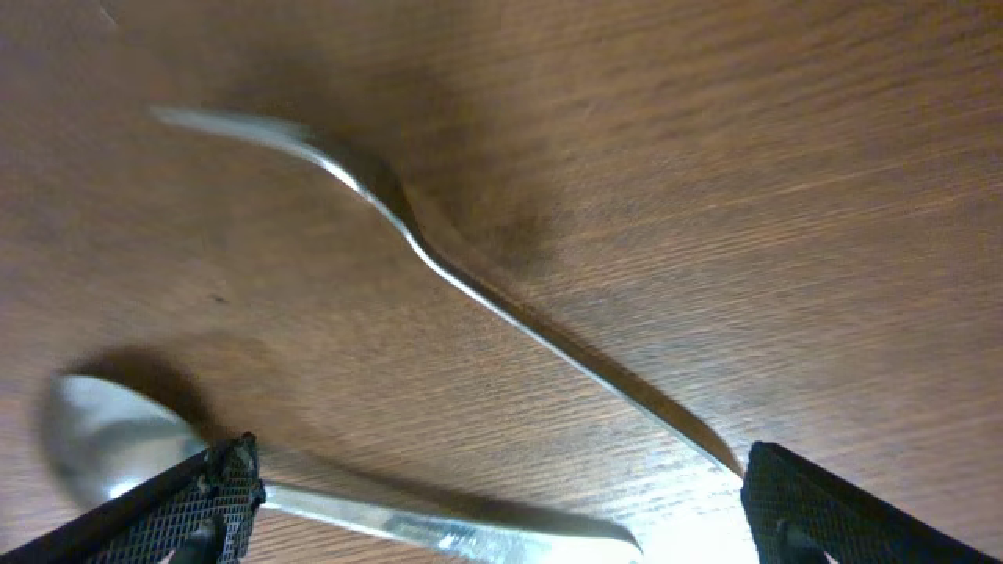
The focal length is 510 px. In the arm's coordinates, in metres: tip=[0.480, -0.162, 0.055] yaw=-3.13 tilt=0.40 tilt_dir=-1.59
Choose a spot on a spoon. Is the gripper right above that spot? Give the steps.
Spoon: at (116, 437)
Where the gripper would land: (494, 390)
Gap right in the picture ~ -0.113 m
Gap up in the picture ~ -0.015 m
Picture right, in the arm's axes = (cos(yaw), sin(yaw)) = (cos(-3.13), sin(-3.13)) = (-1.000, -0.012)
Picture up, in the arm's axes = (-sin(yaw), cos(yaw)) = (0.012, -1.000)
Move = gap right * picture right + gap up * picture up = -0.113 * (-1.000, -0.012) + (-0.015) * (0.012, -1.000) = (0.113, 0.016) m
Goal = tip + move = (0.480, -0.162) + (0.113, 0.016) = (0.593, -0.146) m
Distance to move = sqrt(0.113**2 + 0.016**2) = 0.114 m
Lined up (within 0.02 m)? 0.114 >= 0.02, so no
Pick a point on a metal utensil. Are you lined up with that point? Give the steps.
Metal utensil: at (353, 165)
Where the gripper would land: (494, 390)
Gap right in the picture ~ -0.040 m
Gap up in the picture ~ 0.065 m
Picture right, in the arm's axes = (cos(yaw), sin(yaw)) = (cos(-3.13), sin(-3.13)) = (-1.000, -0.012)
Picture up, in the arm's axes = (-sin(yaw), cos(yaw)) = (0.012, -1.000)
Move = gap right * picture right + gap up * picture up = -0.040 * (-1.000, -0.012) + 0.065 * (0.012, -1.000) = (0.041, -0.065) m
Goal = tip + move = (0.480, -0.162) + (0.041, -0.065) = (0.521, -0.227) m
Distance to move = sqrt(0.041**2 + (-0.065)**2) = 0.077 m
Lined up (within 0.02 m)? 0.077 >= 0.02, so no
